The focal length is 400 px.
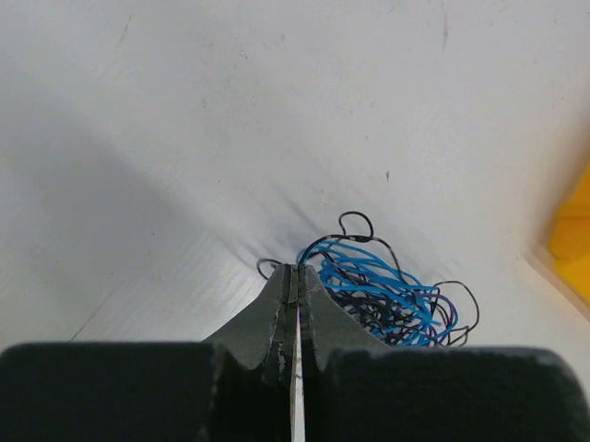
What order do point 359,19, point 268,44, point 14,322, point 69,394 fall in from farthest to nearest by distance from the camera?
1. point 359,19
2. point 268,44
3. point 14,322
4. point 69,394

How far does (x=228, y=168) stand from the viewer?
244 mm

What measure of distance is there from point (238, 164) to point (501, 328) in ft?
0.776

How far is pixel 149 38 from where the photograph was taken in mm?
232

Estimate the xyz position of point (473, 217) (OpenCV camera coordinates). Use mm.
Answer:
(136, -2, 301)

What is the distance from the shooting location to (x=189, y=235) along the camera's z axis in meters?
0.235

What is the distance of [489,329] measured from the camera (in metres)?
0.304

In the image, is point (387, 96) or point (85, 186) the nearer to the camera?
point (85, 186)

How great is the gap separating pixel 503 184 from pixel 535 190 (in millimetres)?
34

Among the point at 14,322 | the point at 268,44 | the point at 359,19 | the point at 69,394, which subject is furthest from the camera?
the point at 359,19

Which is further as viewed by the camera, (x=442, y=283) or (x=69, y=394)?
(x=442, y=283)

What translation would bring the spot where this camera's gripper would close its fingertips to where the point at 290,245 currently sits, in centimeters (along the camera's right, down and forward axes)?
(-0.4, -0.4, 10.6)

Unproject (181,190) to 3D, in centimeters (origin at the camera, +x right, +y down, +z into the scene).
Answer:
(-6.6, -1.8, 23.5)

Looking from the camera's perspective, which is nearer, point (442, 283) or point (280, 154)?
point (280, 154)

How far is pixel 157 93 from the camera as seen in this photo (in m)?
0.232

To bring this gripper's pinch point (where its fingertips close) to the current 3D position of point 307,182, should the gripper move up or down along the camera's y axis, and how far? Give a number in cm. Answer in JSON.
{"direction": "up", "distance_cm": 4.5}

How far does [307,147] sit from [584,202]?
0.233 meters

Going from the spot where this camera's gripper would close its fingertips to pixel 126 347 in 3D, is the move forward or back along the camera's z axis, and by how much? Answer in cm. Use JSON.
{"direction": "back", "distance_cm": 11.5}

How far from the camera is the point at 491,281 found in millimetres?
305

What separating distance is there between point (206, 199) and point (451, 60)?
21.0 centimetres

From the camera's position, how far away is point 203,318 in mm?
237

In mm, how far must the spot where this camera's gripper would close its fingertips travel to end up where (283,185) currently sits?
114

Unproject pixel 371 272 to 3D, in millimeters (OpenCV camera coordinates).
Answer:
(51, 34, 266)

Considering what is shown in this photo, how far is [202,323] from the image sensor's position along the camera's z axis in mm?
236

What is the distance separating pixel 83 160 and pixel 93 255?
52 mm

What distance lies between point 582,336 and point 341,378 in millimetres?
398

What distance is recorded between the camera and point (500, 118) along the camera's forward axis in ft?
1.024
